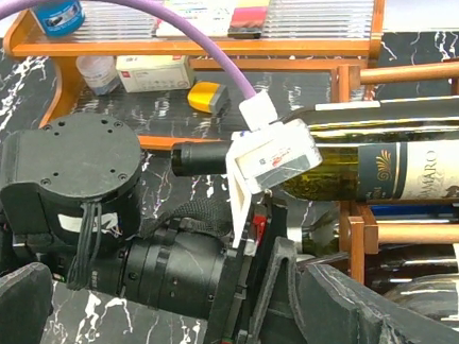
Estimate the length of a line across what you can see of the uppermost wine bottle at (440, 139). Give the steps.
Physical size ≈ 7.1 cm
Endpoints: (438, 98), (443, 199)
Apparent size = √((443 − 438)² + (199 − 98)²) = 101 px
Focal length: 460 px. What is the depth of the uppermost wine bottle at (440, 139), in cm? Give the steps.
Distance = focal length × physical size / apparent size = 460 × 7.1 / 101 = 32.3 cm
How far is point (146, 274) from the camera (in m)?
0.269
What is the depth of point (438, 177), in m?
0.316
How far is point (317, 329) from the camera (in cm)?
13.3
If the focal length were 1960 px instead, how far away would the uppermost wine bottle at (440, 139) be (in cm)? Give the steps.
Distance = focal length × physical size / apparent size = 1960 × 7.1 / 101 = 137.8 cm
